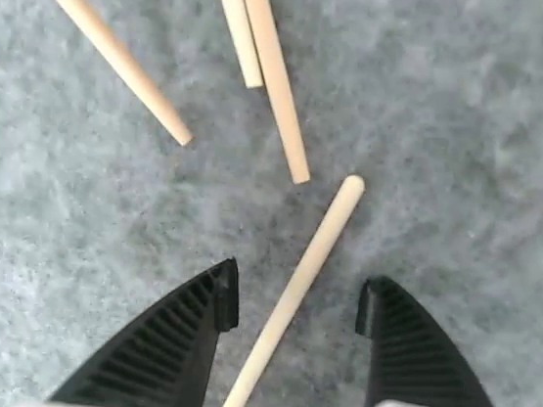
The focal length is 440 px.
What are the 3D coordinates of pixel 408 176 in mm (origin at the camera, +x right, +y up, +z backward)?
(35, 7, -111)

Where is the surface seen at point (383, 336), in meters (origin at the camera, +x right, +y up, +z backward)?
(0.025, -0.030, -0.099)

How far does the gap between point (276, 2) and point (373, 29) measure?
0.025 metres

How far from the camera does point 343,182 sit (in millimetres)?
114

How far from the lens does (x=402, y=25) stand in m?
0.106

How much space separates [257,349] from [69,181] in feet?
0.242

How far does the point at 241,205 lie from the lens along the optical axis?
0.399ft

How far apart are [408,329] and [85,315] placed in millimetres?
99

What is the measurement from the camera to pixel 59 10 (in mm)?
119

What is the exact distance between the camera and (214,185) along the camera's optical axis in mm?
122

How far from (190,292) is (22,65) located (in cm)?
7.9

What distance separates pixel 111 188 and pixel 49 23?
0.047 meters

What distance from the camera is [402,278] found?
4.59 inches

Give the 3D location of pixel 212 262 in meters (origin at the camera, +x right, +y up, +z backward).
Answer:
(-0.017, -0.017, -0.127)

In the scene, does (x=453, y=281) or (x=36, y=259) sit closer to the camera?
(x=453, y=281)

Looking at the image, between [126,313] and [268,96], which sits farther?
[126,313]

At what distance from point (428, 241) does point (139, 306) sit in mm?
87

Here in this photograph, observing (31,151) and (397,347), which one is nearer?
(397,347)

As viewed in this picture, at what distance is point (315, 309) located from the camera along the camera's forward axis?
12.3cm

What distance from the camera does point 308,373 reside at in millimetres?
127

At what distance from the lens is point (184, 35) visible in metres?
0.116
